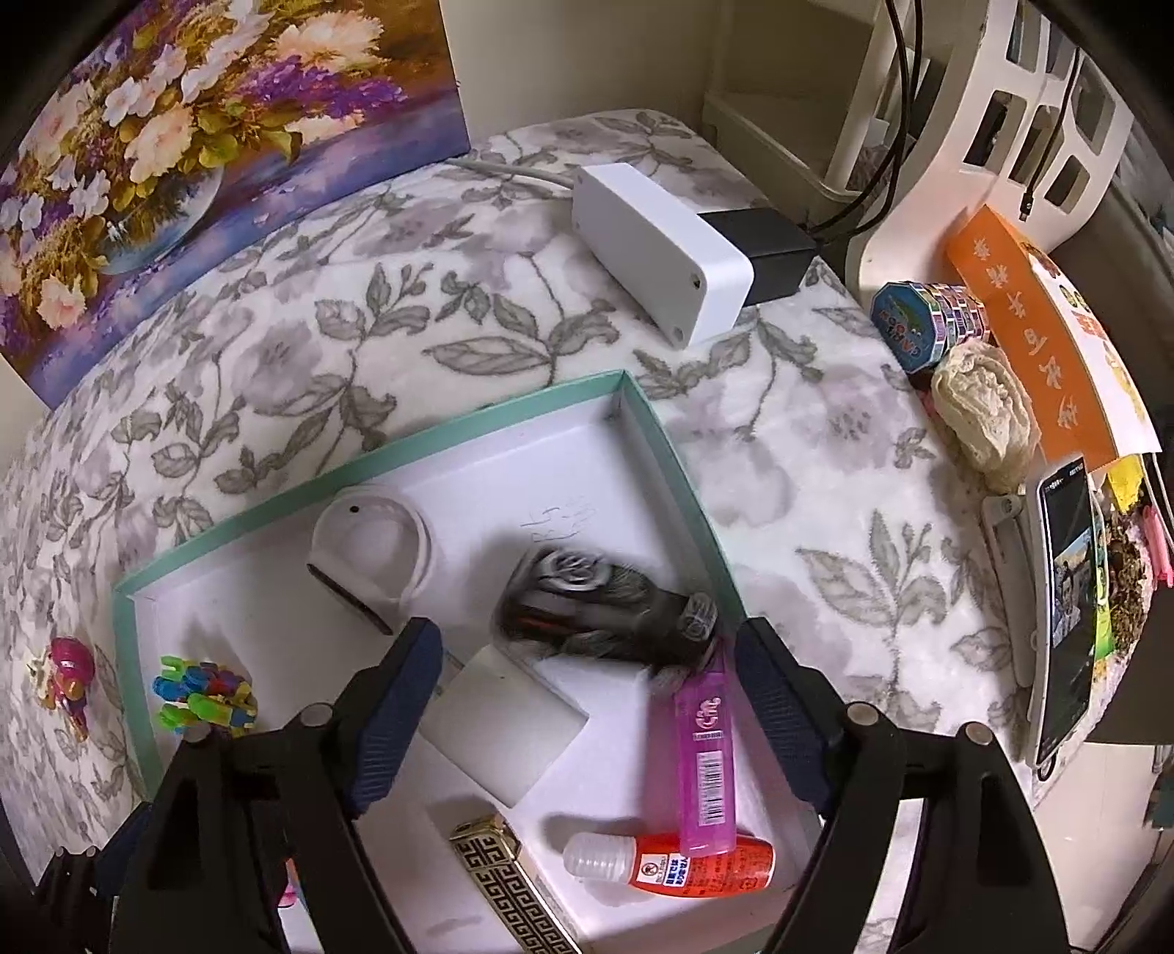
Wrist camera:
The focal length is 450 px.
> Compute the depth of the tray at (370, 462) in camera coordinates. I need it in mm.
159 mm.
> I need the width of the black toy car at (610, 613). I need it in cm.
3.3 cm.
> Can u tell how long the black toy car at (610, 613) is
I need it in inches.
2.8 in.
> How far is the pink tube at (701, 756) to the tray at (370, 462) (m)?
0.159 m.
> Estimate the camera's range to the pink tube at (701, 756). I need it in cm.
12.9 cm.
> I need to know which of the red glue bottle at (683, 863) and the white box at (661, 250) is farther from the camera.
The white box.
